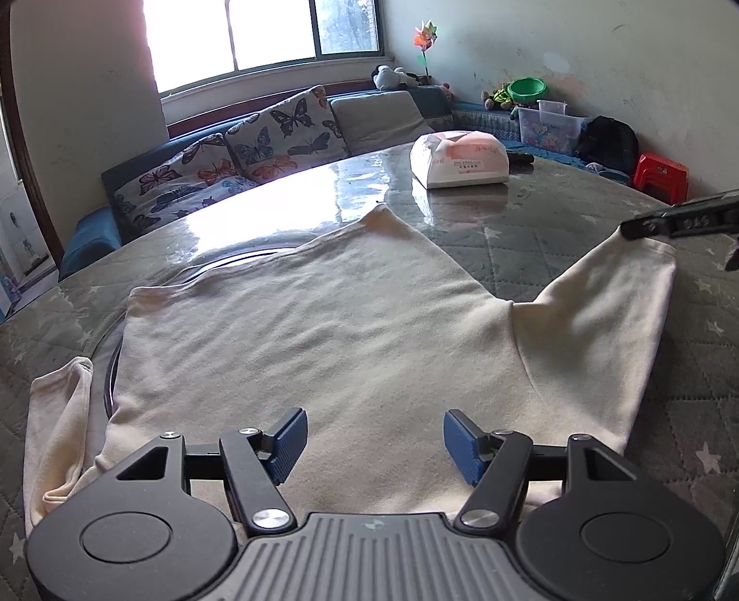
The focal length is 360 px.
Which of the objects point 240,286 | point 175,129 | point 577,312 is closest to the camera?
point 577,312

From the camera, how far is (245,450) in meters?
0.086

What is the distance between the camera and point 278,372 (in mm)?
215

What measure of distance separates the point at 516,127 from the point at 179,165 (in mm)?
1939

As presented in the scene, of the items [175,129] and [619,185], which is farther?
[175,129]

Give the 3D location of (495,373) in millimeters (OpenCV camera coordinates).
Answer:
(69, 39, 185)

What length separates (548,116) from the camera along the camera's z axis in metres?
1.699

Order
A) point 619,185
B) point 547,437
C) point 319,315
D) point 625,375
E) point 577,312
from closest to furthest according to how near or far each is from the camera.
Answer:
1. point 547,437
2. point 625,375
3. point 577,312
4. point 319,315
5. point 619,185

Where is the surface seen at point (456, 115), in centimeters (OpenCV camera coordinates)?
(62.2, -136.1, 231.0)

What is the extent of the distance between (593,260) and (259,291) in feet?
0.868

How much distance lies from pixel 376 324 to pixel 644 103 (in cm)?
224.0

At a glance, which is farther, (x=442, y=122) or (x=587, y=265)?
(x=442, y=122)

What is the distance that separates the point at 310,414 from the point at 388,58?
3459 mm

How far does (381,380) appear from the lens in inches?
7.82

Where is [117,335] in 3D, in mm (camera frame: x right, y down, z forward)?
(-238, 27, 276)

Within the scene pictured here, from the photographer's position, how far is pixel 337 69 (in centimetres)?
253.6

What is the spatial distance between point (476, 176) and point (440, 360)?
1.069 ft

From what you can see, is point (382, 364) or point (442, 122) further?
point (442, 122)

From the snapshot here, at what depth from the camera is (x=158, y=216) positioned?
131.6 centimetres

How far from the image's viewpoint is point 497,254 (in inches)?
11.95

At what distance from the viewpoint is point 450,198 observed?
0.421m

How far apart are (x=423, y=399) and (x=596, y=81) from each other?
2.352 m

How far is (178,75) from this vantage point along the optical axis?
1957 mm
